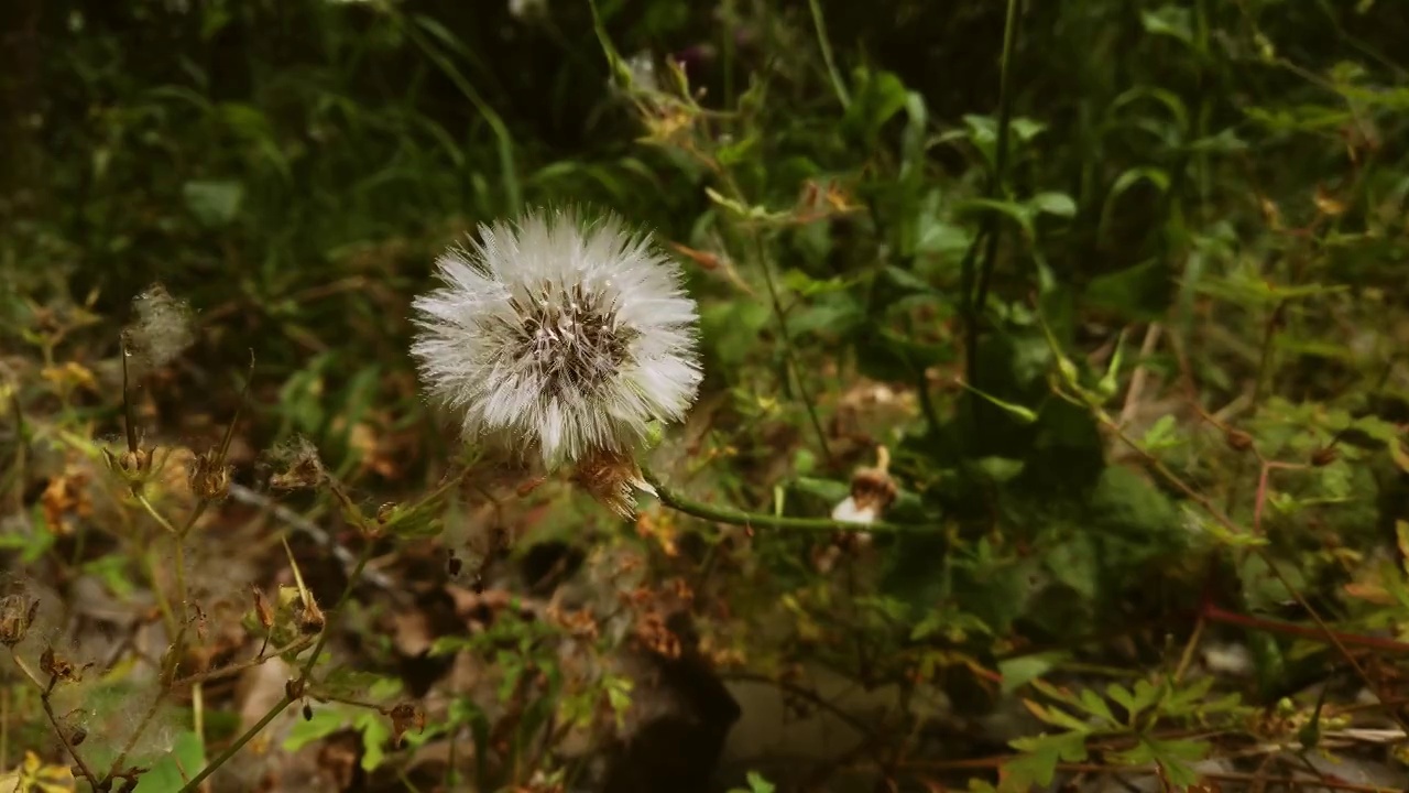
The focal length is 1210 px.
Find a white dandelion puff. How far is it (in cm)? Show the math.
Position in the image: (558, 337)
Opposite edges: (414, 321), (696, 351)
Span in the image = √((696 − 414)² + (351 − 321)²) = 284 px
Actual span ≈ 3.4 cm
Depth = focal length × actual span ÷ span in the image = 1210 × 3.4 ÷ 284 = 14.5 cm
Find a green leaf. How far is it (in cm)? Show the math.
Position in the image: (1006, 405)
Opposite edges: (960, 384), (1036, 420)
Span in the image = √((1036 − 960)² + (420 − 384)²) = 84 px
Actual span ≈ 1.2 cm
Depth = focal length × actual span ÷ span in the image = 1210 × 1.2 ÷ 84 = 17.3 cm
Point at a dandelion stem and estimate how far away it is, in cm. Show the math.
Position in the image: (768, 520)
Opposite edges: (655, 495), (937, 531)
Span in the image = √((937 − 655)² + (531 − 495)²) = 284 px
Actual span ≈ 3.7 cm
Depth = focal length × actual span ÷ span in the image = 1210 × 3.7 ÷ 284 = 15.8 cm
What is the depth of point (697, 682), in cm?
21.5
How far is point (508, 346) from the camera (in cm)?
14.7
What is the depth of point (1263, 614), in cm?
19.0
